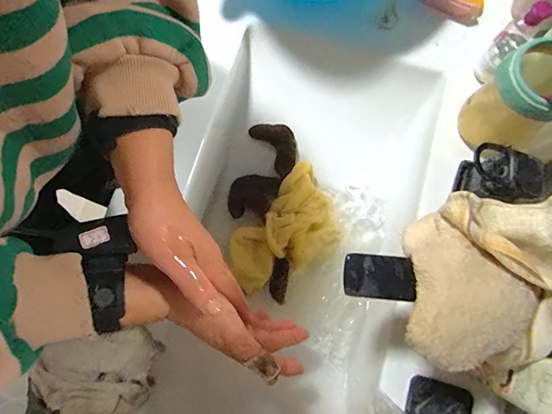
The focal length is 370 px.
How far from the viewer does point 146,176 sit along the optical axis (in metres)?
0.281

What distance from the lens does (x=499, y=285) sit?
29.6 cm

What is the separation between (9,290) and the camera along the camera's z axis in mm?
247

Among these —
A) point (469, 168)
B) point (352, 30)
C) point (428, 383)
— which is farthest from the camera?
point (352, 30)

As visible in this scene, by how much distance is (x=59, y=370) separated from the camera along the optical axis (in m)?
0.340

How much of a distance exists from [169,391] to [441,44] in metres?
0.539

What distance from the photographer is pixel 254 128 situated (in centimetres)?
53.0

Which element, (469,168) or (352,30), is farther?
(352,30)

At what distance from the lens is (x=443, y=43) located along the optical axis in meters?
0.486

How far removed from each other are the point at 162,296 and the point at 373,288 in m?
0.177

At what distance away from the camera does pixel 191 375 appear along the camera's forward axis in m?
0.436

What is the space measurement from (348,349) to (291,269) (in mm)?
126

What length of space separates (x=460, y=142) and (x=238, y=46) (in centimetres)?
30.2

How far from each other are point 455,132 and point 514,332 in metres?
0.263

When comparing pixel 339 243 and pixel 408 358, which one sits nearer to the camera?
pixel 408 358

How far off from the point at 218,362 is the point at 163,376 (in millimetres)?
68

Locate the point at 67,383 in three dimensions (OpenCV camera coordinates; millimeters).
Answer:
(-201, 170, 337)

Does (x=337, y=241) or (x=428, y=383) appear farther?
(x=337, y=241)

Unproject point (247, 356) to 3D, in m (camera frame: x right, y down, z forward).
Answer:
(-0.025, 0.126, 0.309)

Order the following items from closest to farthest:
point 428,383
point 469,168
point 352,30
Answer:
point 428,383 → point 469,168 → point 352,30

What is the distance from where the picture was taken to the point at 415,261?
31.1cm

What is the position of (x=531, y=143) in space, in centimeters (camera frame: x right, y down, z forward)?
(27.9, -6.9, 43.0)

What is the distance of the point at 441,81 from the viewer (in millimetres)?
470
